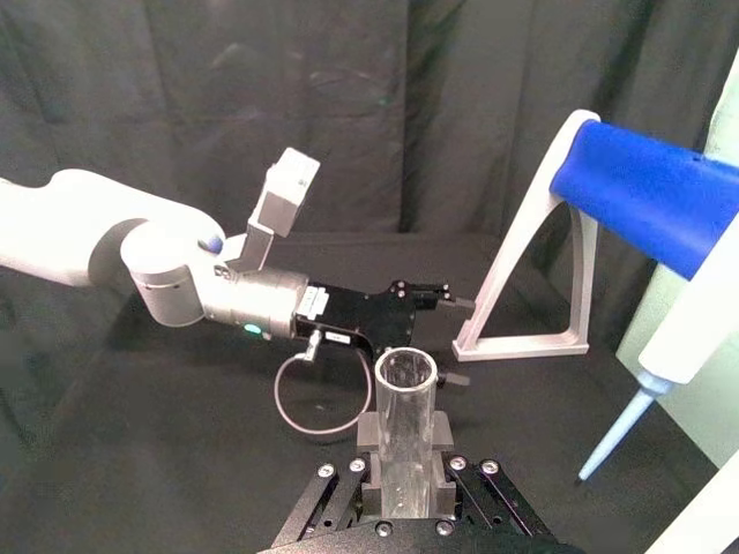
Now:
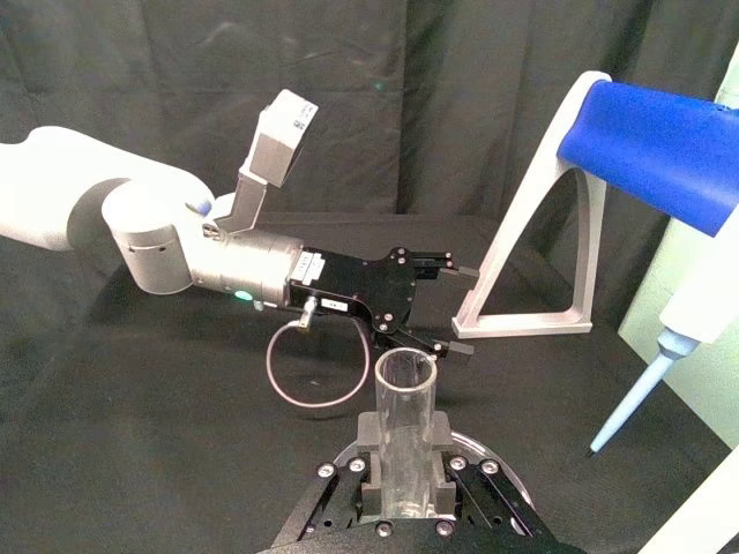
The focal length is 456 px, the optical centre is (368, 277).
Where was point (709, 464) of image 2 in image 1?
[697, 484]
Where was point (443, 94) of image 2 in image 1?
[444, 118]
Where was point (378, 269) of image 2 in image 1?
[378, 303]
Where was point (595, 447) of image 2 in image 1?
[584, 474]
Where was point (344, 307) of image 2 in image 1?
[347, 340]
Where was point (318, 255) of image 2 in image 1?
[322, 289]
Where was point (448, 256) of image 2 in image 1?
[446, 288]
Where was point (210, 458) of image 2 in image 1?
[222, 483]
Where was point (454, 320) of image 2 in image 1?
[454, 343]
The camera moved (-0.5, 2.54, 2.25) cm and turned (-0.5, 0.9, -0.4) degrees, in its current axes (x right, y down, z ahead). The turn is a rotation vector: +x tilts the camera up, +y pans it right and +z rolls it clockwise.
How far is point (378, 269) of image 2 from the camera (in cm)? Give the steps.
Match in image 1: (378, 303)
Lens distortion: small
Corrected for the turn = (378, 303) rotated by (0.5, -0.9, 0.4) degrees = (371, 299)
Shift in y = 299 - 269 = 30 px
Pixels from centre = 299 - 277 = 22 px
Depth = (focal length × move down - pixels from centre × move ahead) / shift = (456 × 2.54 - 22 × 2.25) / 30 = (1158.24 - 49.5) / 30 = 1108.74 / 30 = 37.0 cm
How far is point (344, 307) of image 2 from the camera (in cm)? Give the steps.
Match in image 1: (347, 340)
Lens distortion: small
Corrected for the turn = (347, 340) rotated by (0.5, -0.9, 0.4) degrees = (339, 336)
Shift in y = 336 - 307 = 29 px
Pixels from centre = 336 - 277 = 59 px
Depth = (focal length × move down - pixels from centre × move ahead) / shift = (456 × 2.54 - 59 × 2.25) / 29 = (1158.24 - 132.75) / 29 = 1025.49 / 29 = 35.4 cm
